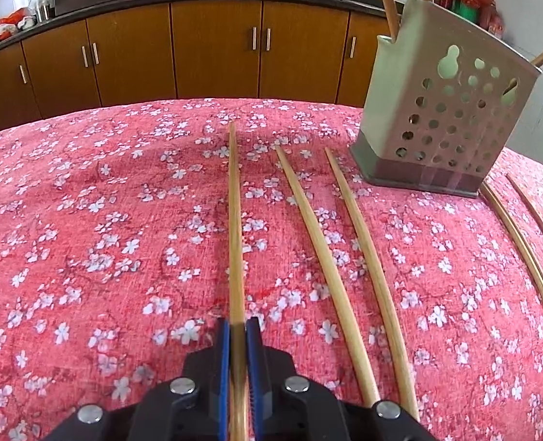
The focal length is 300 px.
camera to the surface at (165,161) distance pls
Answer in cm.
Around 20.4 centimeters

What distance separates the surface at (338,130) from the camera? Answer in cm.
Around 26.3 centimeters

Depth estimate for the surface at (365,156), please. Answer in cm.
Around 22.0 centimeters

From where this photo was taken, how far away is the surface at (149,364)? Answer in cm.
Around 10.4 centimeters

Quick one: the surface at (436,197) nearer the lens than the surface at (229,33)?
Yes

